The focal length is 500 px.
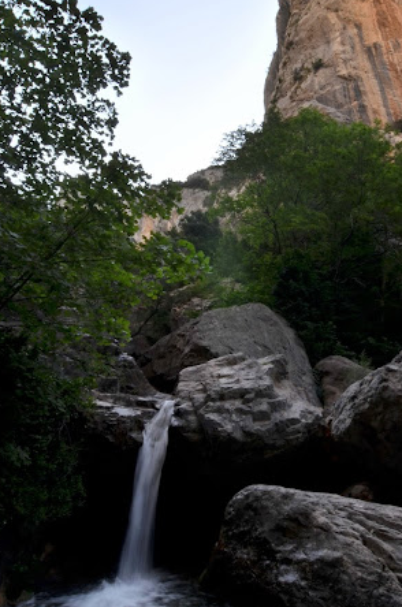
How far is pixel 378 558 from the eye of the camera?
18.6ft

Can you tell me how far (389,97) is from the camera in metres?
41.3

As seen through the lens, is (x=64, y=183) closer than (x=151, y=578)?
Yes

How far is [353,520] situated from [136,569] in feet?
14.0

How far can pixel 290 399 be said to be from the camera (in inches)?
386

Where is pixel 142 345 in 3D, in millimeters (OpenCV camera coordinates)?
(-2361, 1674, 20668)

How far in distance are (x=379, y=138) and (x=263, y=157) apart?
5.47 meters

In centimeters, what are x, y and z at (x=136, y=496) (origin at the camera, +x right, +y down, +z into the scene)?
(-116, 348, 928)

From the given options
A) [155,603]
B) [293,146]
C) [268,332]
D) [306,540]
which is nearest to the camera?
[306,540]

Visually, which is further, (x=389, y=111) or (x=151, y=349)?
(x=389, y=111)

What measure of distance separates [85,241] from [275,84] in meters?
54.3

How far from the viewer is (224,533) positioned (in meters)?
6.51

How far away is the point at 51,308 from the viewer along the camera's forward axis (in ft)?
17.2

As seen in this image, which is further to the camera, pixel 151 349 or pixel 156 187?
pixel 151 349

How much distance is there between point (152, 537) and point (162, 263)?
594 cm

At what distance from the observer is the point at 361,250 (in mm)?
18131

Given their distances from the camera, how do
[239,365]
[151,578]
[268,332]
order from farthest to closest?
[268,332] > [239,365] > [151,578]

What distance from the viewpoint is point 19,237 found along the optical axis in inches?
157

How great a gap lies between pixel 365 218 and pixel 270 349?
21.7 ft

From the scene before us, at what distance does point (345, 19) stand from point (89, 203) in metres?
49.4

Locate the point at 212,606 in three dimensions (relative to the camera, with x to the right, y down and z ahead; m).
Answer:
(0.15, 3.70, 6.32)

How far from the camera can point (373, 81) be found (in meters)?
41.6

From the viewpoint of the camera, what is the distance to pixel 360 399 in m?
8.19
